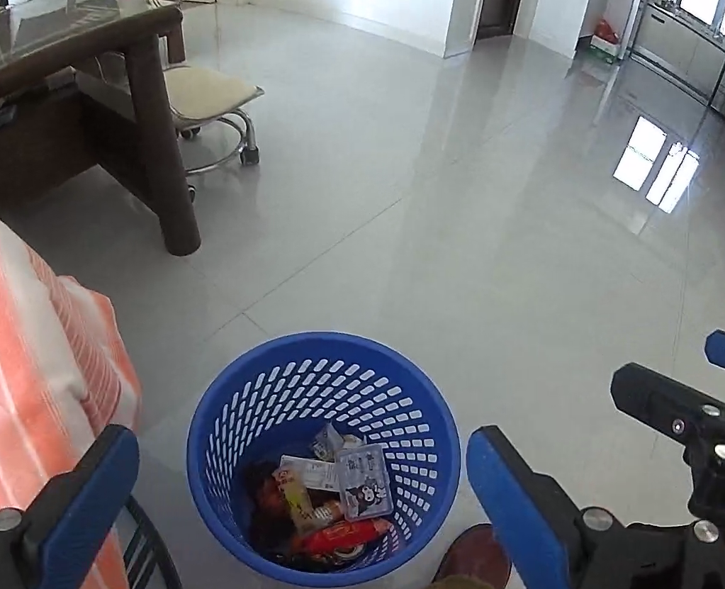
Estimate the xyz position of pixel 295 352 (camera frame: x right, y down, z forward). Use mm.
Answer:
(-67, 59, 433)

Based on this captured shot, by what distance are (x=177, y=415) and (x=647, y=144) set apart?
2.233 m

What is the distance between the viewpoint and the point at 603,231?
3.645 ft

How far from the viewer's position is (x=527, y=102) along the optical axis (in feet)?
5.424

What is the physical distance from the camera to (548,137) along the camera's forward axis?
4.768 ft

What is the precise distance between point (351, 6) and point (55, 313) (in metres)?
2.335

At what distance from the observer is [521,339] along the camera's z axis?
80.1cm

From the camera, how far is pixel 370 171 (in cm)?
108.0

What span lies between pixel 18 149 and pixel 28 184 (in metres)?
0.084

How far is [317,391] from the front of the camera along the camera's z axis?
49.5 centimetres

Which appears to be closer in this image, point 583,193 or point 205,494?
point 205,494

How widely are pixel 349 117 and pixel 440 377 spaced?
900 mm

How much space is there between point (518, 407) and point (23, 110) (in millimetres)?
1102

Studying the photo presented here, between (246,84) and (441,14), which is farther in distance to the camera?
(441,14)

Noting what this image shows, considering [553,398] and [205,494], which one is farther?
[553,398]

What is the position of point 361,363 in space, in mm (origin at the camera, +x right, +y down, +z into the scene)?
(-1, 72, 449)

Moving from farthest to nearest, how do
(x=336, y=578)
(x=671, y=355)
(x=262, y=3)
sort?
(x=262, y=3)
(x=671, y=355)
(x=336, y=578)

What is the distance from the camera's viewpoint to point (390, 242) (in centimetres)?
91.5

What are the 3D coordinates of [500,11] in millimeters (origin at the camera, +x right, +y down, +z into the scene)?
(967, -1820, 2305)

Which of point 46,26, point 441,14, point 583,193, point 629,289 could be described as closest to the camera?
point 46,26

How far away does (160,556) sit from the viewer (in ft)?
1.456

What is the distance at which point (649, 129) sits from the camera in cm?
190.6

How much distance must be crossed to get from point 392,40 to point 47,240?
186.6cm
